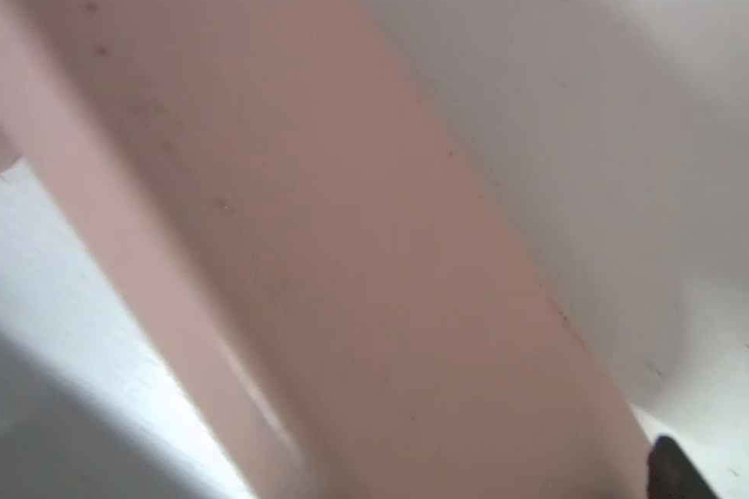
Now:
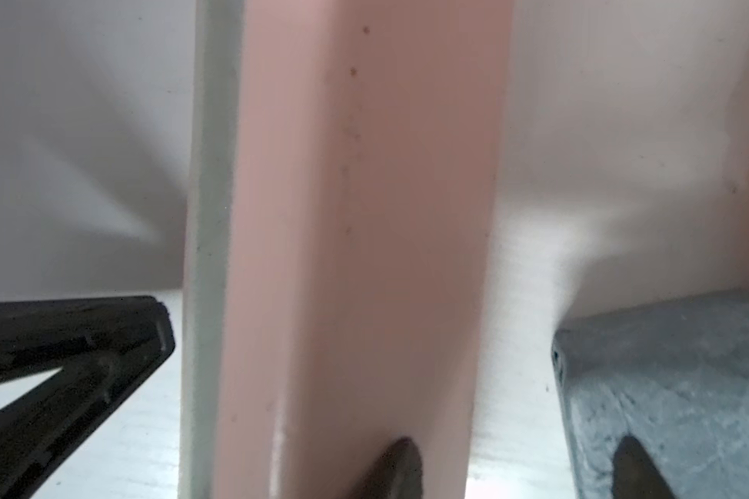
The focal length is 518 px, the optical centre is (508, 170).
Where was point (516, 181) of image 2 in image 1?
out of view
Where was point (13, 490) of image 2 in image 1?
moved
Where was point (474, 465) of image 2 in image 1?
out of view
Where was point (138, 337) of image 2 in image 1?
moved
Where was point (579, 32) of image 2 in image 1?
out of view
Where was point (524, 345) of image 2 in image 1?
out of view
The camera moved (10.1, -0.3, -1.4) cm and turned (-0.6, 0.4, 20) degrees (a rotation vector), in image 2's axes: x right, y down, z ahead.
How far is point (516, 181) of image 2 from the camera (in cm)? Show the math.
Same point in image 1: out of view, so can't triangulate
Estimated depth ≈ 14.8 cm
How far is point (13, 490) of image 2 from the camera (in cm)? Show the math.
Same point in image 1: it moved, so can't triangulate
Estimated depth ≈ 10.8 cm
